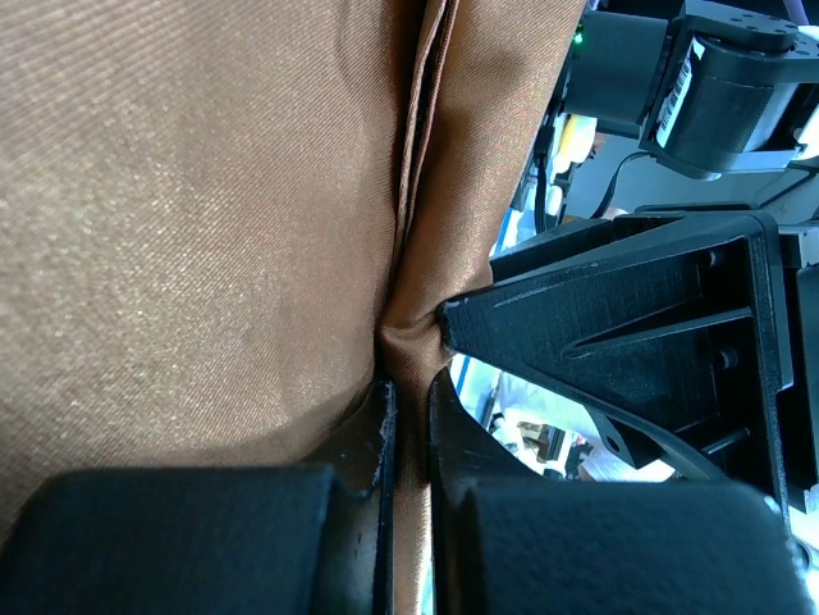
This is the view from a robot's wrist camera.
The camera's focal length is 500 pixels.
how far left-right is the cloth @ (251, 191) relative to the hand left: 2.5 centimetres
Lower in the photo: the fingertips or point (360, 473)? point (360, 473)
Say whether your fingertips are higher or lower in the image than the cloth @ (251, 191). lower
